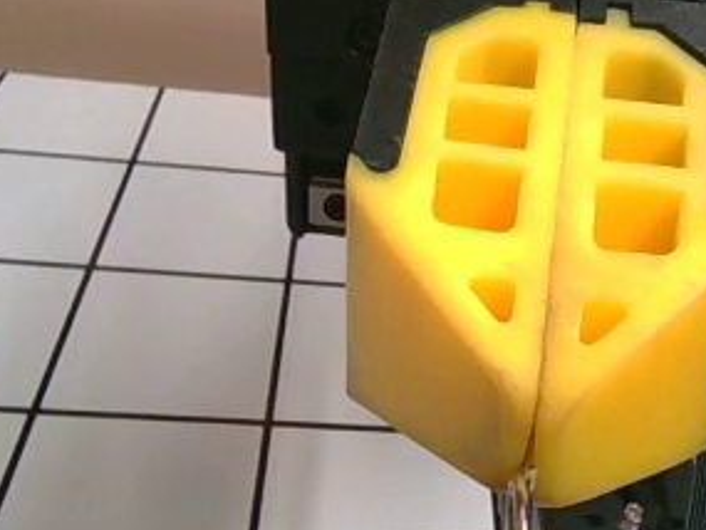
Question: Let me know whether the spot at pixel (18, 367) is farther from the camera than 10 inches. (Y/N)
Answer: Y.

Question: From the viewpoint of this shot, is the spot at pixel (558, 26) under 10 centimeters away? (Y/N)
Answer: N.

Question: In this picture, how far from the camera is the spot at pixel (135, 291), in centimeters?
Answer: 51.0 centimeters.

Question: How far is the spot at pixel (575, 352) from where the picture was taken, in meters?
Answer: 0.098 meters.

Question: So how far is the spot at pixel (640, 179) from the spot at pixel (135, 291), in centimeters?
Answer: 42.4 centimeters.

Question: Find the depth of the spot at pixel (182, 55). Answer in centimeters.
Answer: 72.3 centimeters.

